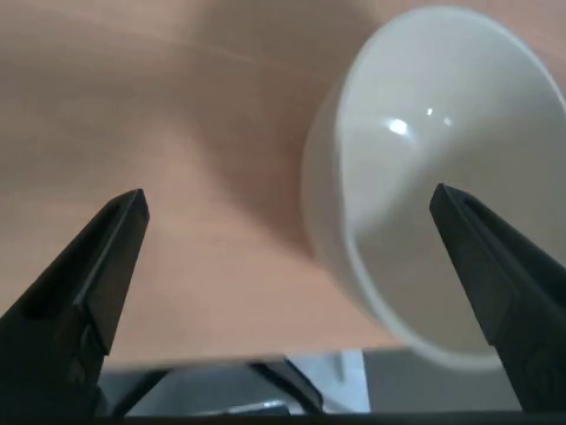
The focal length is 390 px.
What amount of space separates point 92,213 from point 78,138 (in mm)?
29

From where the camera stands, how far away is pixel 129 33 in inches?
6.28

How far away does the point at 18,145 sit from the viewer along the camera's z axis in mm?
134

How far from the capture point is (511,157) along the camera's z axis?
0.660ft

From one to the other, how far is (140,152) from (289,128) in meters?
0.073

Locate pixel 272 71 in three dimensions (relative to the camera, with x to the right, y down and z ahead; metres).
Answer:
(-0.005, -0.069, 0.190)

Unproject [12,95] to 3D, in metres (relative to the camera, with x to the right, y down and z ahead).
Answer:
(-0.099, -0.043, 0.135)

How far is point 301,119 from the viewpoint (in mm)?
194

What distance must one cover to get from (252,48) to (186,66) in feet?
0.118

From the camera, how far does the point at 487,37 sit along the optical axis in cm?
16.8

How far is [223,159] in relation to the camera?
0.171 metres

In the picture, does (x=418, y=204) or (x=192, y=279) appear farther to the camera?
(x=418, y=204)

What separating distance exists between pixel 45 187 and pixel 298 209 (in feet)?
0.350

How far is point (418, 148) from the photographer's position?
0.699ft

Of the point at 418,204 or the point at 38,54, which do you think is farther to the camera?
the point at 418,204

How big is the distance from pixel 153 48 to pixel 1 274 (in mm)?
107

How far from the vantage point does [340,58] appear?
213 mm

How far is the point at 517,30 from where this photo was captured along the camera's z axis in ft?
0.980

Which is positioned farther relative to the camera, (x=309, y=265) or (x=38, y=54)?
(x=309, y=265)

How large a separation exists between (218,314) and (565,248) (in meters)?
0.165

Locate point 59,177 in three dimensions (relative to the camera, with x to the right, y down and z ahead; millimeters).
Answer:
(-83, -13, 139)
